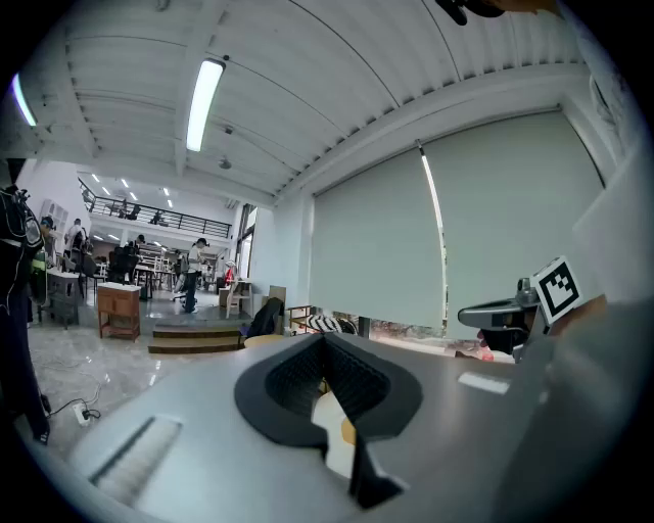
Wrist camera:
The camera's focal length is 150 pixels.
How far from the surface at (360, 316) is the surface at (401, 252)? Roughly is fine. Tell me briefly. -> distance from the surface at (401, 252) to the surface at (360, 316) is roughly 0.8 meters
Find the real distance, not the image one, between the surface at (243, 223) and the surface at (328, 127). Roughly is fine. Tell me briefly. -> The estimated distance from the surface at (328, 127) to the surface at (243, 223) is 5.2 meters.
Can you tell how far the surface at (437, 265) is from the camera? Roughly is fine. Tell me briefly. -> From the lens, the surface at (437, 265) is about 1.1 meters away.
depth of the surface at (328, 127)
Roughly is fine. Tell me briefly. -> The surface at (328, 127) appears at a camera distance of 1.6 meters.
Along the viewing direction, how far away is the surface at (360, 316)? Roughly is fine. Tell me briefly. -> From the viewpoint of this photo, the surface at (360, 316) is 1.6 meters away.
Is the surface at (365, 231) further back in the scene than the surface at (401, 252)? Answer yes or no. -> Yes.
